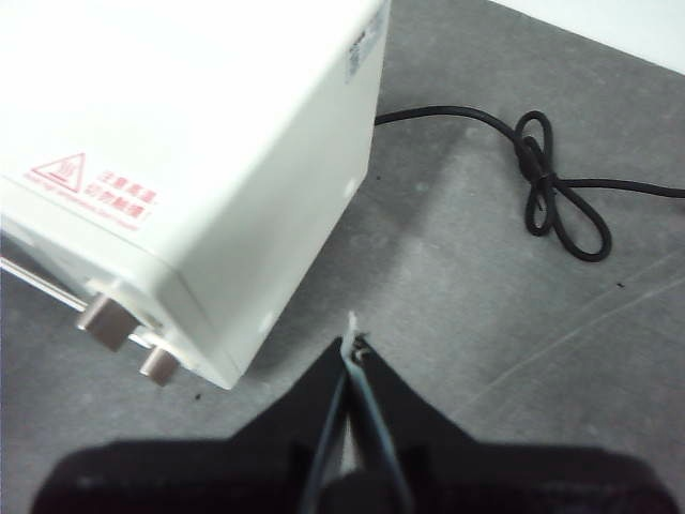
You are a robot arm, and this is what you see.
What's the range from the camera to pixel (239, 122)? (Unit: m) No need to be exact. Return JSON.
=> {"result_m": 0.20}
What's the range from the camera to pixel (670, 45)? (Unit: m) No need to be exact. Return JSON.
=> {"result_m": 0.51}
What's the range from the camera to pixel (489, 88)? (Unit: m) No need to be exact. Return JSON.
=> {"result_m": 0.50}
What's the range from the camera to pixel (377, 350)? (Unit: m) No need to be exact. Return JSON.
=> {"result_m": 0.37}
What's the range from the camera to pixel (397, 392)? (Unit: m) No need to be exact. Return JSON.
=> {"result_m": 0.10}
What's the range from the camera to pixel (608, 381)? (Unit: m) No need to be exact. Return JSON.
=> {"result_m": 0.37}
